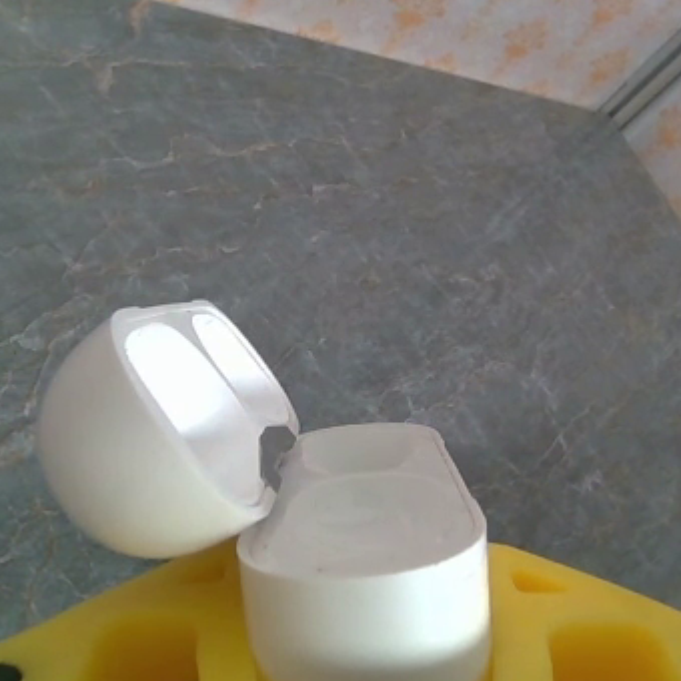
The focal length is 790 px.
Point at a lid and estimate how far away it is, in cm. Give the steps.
Location: (133, 381)
Endpoints: (88, 339), (238, 531)
Apparent size = sqrt((238 - 88)^2 + (531 - 339)^2) = 244 px
True size ≈ 2.1 cm
Depth = focal length * true size / apparent size = 790 * 2.1 / 244 = 6.8 cm
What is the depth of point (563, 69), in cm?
80.9
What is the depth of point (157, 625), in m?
0.070
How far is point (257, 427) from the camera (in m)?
0.086
